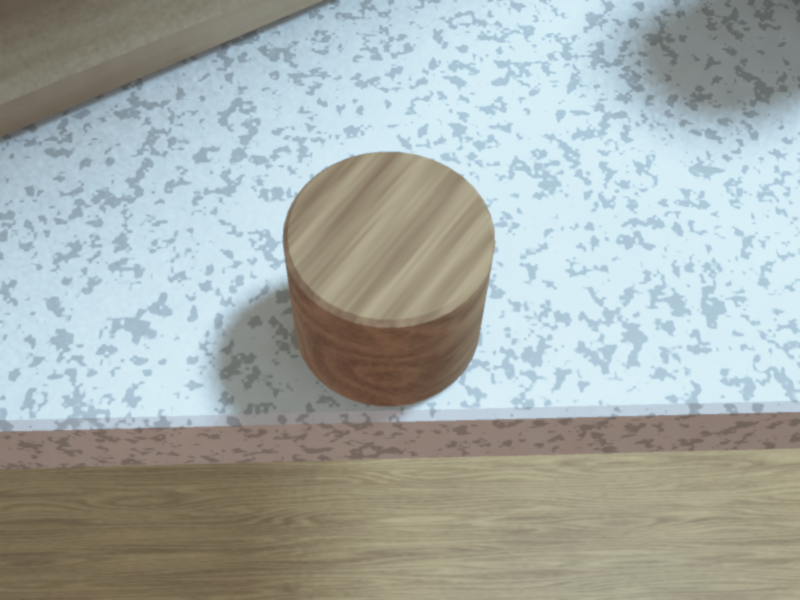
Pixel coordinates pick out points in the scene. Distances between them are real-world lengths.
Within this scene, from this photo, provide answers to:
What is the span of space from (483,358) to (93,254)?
10.2 centimetres

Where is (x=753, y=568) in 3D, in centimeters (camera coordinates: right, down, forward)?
(40.2, 30.5, 117.7)

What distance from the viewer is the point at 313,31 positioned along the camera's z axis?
30.5cm

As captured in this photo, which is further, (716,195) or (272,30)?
(272,30)

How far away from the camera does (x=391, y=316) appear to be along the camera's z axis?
0.687 ft

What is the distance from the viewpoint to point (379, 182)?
0.227m

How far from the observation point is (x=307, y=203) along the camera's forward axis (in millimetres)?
223

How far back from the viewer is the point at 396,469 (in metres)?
1.231

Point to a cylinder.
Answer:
(388, 275)

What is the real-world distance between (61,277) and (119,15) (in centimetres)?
7.9

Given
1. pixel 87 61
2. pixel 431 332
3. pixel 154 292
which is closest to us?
pixel 431 332

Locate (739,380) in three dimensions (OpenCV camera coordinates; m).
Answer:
(0.082, 0.019, 0.249)

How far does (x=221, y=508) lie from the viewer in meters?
1.202

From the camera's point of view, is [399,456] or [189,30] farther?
[189,30]

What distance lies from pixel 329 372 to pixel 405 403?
0.020 m

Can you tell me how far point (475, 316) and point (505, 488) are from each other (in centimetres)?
102.4

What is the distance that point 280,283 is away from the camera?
260 mm

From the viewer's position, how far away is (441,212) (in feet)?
0.731
